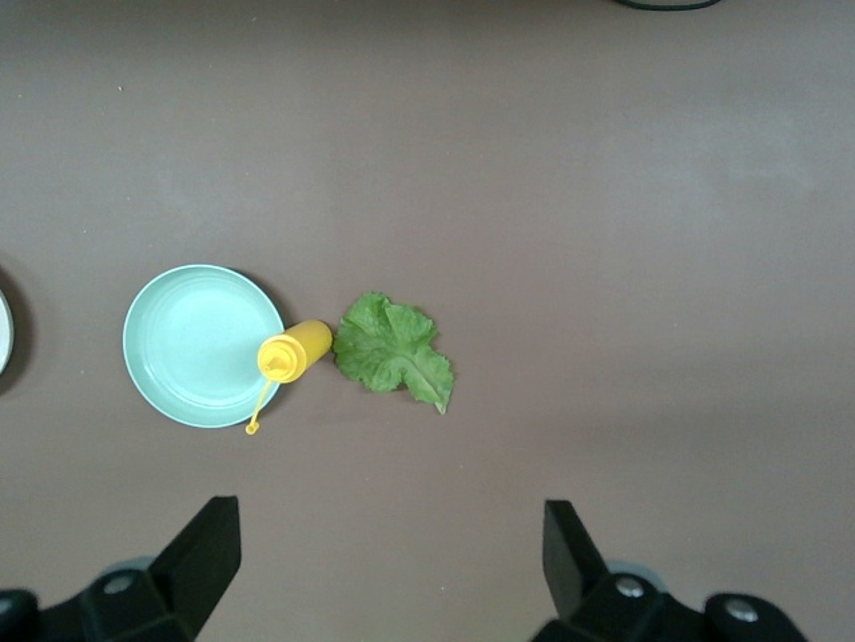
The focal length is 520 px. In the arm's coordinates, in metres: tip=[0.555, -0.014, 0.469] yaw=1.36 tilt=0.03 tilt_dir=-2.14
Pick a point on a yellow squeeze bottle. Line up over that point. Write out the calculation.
Yellow squeeze bottle: pixel (286, 355)
Spot straight below the gripper: (430, 332)
Gap right in the picture ≈ -0.132 m
Gap up in the picture ≈ -0.002 m
Picture right, in the arm's axes = (cos(yaw), sin(yaw)) = (cos(1.36), sin(1.36)) = (0.209, 0.978)
Picture up, in the arm's axes = (-sin(yaw), cos(yaw)) = (-0.978, 0.209)
Move = gap right * picture right + gap up * picture up = -0.132 * (0.209, 0.978) + (-0.002) * (-0.978, 0.209) = (-0.026, -0.130) m
Goal = tip + move = (0.555, -0.014) + (-0.026, -0.130) = (0.529, -0.144) m
Distance to move = sqrt((-0.026)^2 + (-0.130)^2) = 0.133 m
Lined up already (within 0.02 m)? 0.133 >= 0.02, so no
